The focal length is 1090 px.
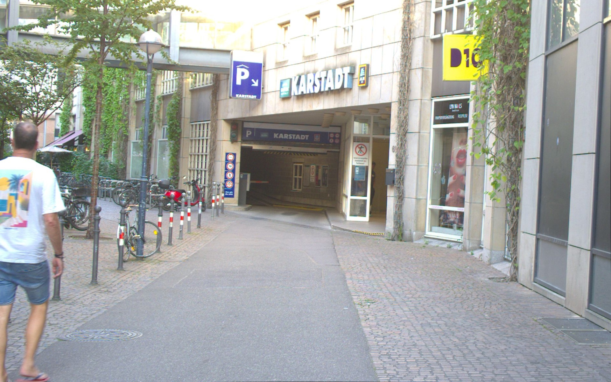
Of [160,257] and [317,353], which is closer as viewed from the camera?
[317,353]

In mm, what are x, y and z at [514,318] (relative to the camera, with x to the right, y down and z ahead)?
(2268, 1398, 11715)

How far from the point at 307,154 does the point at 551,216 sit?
86.6 feet

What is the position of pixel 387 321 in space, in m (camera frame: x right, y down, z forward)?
(0.87, 1.39, 11.31)

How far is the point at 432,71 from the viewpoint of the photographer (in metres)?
24.7

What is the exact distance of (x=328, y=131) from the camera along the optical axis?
39.4m

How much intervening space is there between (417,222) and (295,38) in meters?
10.9

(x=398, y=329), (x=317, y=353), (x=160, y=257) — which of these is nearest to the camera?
(x=317, y=353)

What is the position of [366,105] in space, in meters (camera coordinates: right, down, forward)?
(1.61, -2.09, 28.08)

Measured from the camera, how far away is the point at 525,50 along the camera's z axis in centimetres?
1597

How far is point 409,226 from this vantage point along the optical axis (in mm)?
25269

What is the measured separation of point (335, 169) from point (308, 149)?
359cm

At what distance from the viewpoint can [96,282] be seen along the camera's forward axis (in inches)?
597

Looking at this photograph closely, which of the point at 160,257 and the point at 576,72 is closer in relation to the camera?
the point at 576,72

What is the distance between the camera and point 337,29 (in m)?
30.2

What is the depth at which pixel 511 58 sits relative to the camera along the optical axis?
16071 millimetres

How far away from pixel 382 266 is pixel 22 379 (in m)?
11.4

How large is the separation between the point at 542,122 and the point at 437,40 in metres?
10.2

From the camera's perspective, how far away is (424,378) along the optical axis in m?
8.26

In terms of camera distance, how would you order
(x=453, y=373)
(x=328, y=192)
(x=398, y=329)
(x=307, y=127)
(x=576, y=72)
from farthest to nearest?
(x=328, y=192), (x=307, y=127), (x=576, y=72), (x=398, y=329), (x=453, y=373)

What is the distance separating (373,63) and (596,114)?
16.3 meters

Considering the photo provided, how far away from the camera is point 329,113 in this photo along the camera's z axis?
32.3 m

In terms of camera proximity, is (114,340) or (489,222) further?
(489,222)
